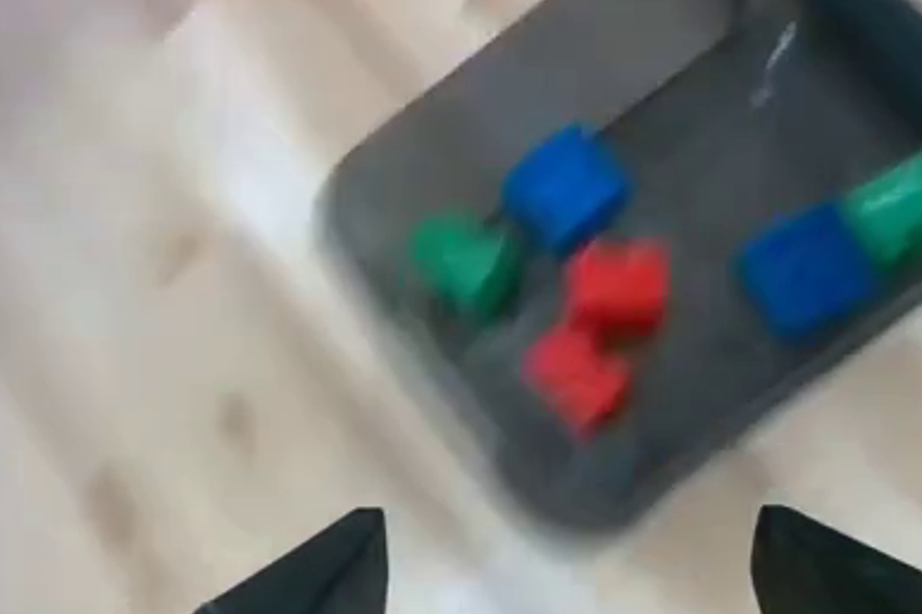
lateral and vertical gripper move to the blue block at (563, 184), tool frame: right by 1 cm; up by 4 cm
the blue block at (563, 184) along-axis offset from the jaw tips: 20 cm
